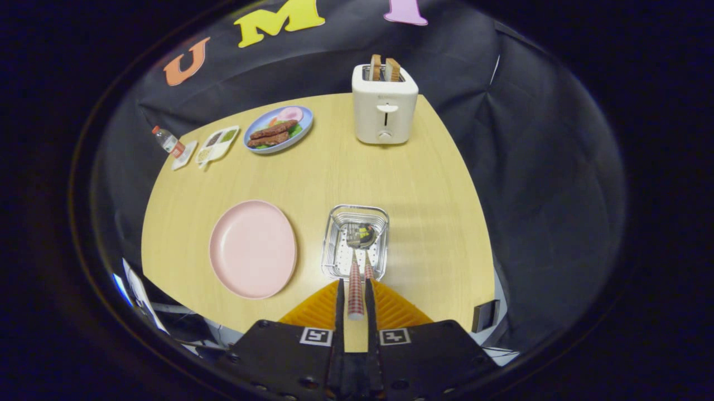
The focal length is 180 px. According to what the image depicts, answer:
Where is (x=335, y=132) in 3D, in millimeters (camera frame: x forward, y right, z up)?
(427, -68, 211)

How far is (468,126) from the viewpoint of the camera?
750mm

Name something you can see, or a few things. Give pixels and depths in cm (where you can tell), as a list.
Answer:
- wire cutlery holder (356,240)
- divided snack tray (217,143): 39.6 cm
- checked handle (356,289)
- tabletop (334,173): 37.3 cm
- small bottle (167,140)
- white toaster (385,105): 28.4 cm

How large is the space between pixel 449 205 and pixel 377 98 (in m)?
0.276

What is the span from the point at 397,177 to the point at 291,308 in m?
0.364

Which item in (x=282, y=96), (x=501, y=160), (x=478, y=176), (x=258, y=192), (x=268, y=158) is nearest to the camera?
(x=258, y=192)

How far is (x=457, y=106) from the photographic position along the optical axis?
668mm

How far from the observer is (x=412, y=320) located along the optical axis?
0.252ft

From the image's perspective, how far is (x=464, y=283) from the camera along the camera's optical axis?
25.9cm

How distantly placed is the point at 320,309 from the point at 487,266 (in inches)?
13.09

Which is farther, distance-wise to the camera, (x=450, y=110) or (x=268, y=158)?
(x=450, y=110)

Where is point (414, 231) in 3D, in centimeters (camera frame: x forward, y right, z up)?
(31.5, 9.6, -5.8)

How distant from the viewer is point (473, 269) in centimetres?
26.9

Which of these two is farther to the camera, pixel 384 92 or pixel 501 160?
pixel 501 160

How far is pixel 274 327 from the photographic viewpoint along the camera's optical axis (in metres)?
0.058

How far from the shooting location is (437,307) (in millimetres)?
242

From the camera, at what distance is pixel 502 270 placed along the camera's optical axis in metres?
0.687

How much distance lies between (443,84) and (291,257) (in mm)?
893
